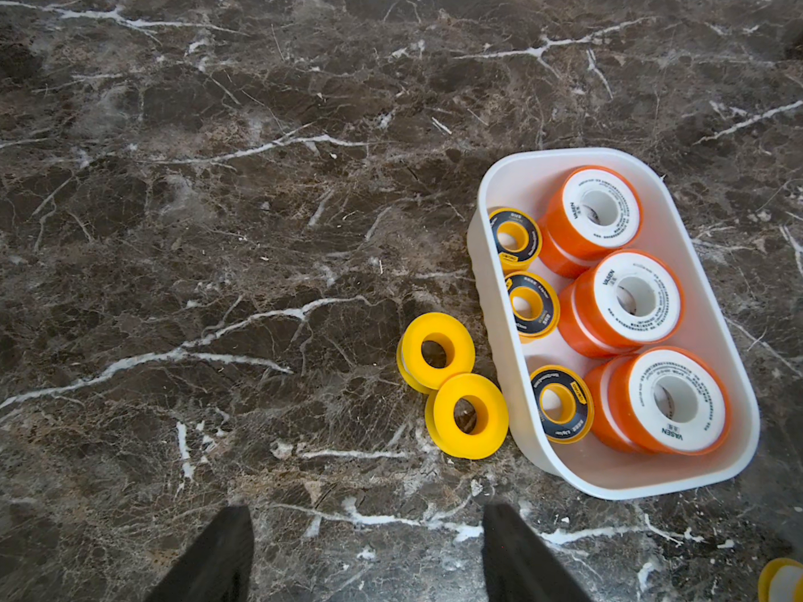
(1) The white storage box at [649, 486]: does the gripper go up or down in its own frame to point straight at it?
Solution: Down
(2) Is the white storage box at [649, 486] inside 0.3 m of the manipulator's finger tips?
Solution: Yep
